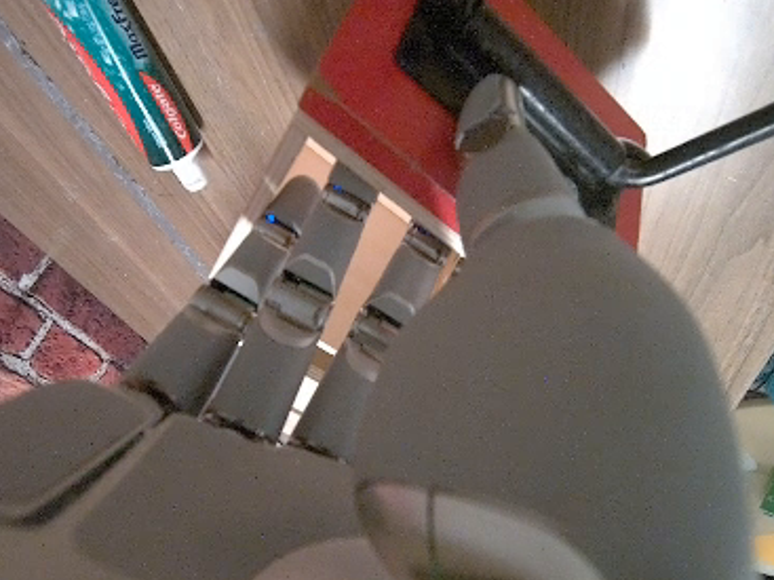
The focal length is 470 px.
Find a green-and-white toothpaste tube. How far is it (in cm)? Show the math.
Position in the image: (108, 39)
Edges: (89, 71), (149, 31)
Apparent size = √((149 - 89)² + (71 - 31)²) = 72 px
Physical size ≈ 3.7 cm
Distance = focal length × physical size / apparent size = 470 × 3.7 / 72 = 24.2 cm
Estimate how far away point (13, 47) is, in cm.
30.6
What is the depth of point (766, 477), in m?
1.38
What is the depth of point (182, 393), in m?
0.10
